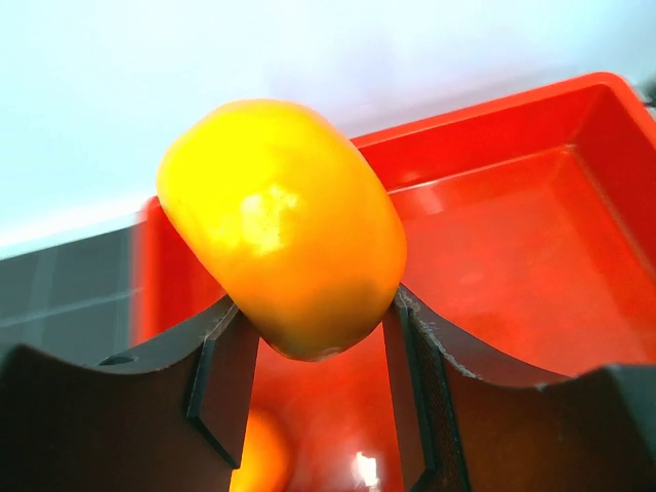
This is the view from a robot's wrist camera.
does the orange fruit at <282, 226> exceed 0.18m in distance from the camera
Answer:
No
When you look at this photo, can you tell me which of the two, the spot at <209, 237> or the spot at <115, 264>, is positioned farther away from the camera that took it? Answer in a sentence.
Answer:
I think the spot at <115, 264>.
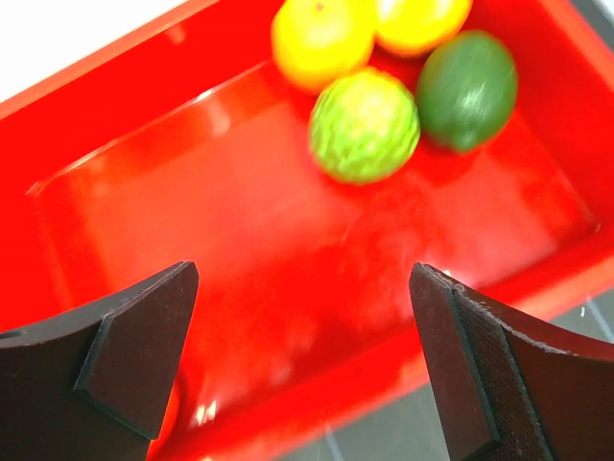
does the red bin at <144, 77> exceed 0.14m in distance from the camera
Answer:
Yes
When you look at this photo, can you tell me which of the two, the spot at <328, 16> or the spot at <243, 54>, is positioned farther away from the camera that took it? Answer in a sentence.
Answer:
I think the spot at <243, 54>.
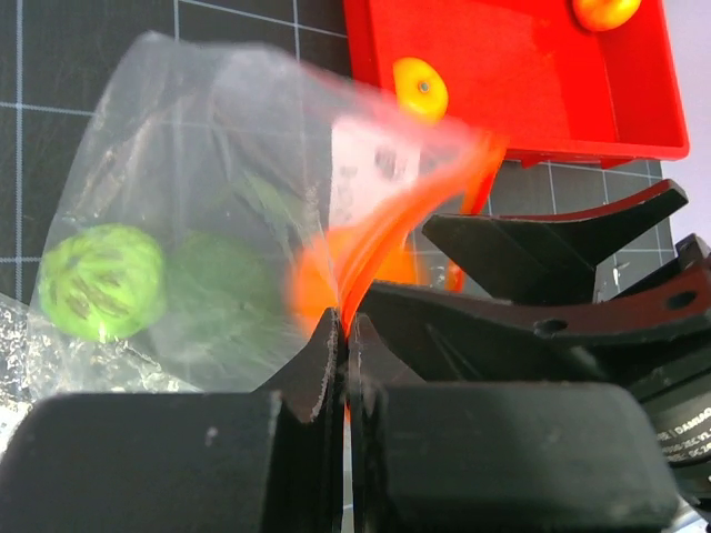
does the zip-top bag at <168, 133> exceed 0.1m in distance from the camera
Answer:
Yes
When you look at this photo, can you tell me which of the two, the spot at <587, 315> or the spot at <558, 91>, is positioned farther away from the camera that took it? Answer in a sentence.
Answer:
I think the spot at <558, 91>.
